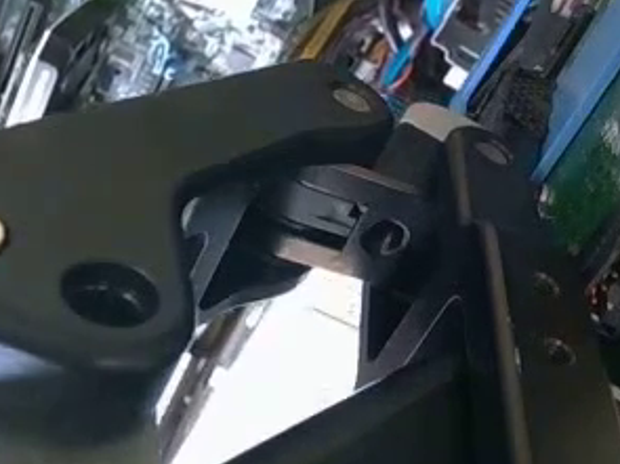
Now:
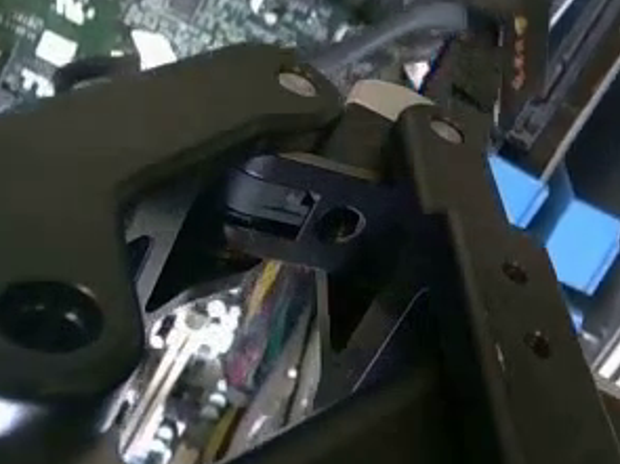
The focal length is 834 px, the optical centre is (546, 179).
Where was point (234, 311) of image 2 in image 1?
hidden
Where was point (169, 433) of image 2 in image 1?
hidden
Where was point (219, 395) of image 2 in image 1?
hidden
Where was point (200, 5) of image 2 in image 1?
out of view
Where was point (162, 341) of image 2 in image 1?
hidden
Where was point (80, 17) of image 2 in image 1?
out of view
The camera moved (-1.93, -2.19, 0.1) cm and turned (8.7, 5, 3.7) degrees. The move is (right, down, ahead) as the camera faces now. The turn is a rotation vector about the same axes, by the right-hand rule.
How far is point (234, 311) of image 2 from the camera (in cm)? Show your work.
Match in image 1: hidden, so can't triangulate
Depth by eye ≈ 38.7 cm
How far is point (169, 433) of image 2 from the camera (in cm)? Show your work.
Match in image 1: hidden, so can't triangulate
Depth by eye ≈ 40.6 cm
